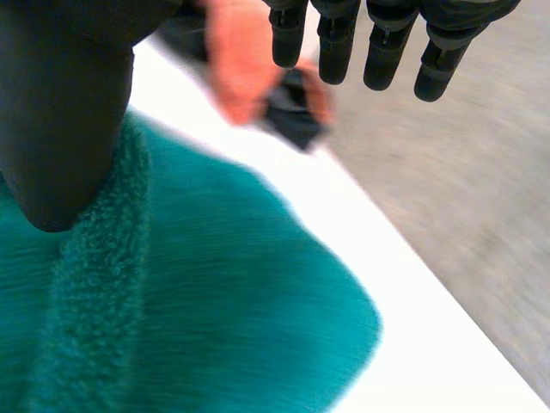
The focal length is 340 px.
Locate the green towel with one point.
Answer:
(215,318)

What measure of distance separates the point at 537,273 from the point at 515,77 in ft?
1.078

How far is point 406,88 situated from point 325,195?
0.358m

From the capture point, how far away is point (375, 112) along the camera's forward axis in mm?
745

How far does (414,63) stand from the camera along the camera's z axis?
2.309 ft

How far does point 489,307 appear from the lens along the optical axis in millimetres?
545

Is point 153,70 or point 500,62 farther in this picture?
point 500,62

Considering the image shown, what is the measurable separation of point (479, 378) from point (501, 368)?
11.7 cm

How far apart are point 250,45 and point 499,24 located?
0.464m

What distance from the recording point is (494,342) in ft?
1.752

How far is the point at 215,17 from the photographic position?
0.468 metres

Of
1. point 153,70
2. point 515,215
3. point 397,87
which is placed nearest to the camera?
point 153,70

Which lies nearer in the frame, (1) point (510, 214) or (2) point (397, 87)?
(1) point (510, 214)

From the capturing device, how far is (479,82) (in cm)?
61.3

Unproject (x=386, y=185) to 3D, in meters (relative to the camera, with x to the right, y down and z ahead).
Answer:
(0.237, -0.038, 0.701)

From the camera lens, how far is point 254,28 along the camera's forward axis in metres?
0.512

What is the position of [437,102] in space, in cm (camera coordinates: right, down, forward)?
(32.5, -19.7, 65.8)

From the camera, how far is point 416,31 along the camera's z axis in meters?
0.711
